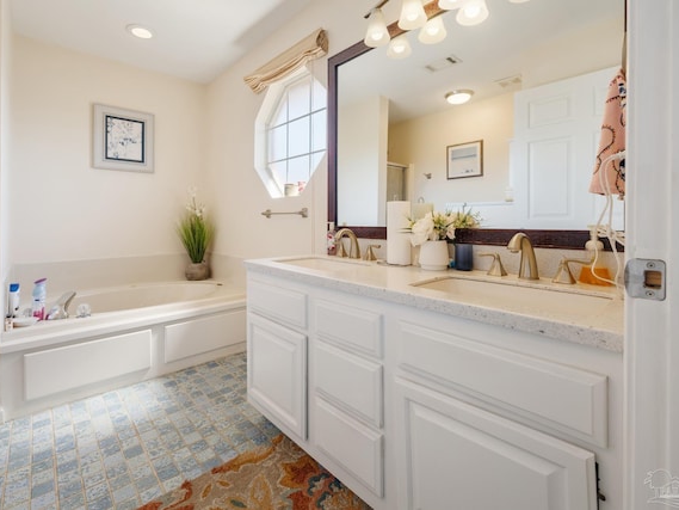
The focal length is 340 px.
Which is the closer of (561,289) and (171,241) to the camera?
(561,289)

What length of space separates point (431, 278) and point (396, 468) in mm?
618

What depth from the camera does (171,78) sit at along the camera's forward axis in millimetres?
3157

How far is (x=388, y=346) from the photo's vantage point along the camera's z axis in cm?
102

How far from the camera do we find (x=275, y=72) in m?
2.39

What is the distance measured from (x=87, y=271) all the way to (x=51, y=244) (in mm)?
326

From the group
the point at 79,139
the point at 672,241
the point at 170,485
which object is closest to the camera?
the point at 672,241

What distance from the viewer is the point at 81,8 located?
2.17 m

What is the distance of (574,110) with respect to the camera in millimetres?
1160

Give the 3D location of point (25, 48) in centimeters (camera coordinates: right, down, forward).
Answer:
(-235, -154, 246)

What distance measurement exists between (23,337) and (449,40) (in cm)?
253

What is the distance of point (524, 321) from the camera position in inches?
28.9

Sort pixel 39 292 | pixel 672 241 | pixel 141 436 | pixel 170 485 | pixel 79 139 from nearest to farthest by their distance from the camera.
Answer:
1. pixel 672 241
2. pixel 170 485
3. pixel 141 436
4. pixel 39 292
5. pixel 79 139

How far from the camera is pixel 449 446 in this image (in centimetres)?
88

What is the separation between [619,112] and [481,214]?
61cm

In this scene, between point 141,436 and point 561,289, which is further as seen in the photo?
point 141,436

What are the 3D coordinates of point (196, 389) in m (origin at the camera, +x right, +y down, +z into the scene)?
(-0.88, 0.83, 2.05)

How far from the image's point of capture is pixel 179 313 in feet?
7.35

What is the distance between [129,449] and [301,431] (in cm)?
82

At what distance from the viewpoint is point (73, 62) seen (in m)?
2.65

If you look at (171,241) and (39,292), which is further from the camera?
(171,241)

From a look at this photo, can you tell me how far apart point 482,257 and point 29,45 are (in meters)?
3.49

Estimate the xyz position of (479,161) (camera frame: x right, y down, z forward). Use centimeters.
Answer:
(57, -38, 140)
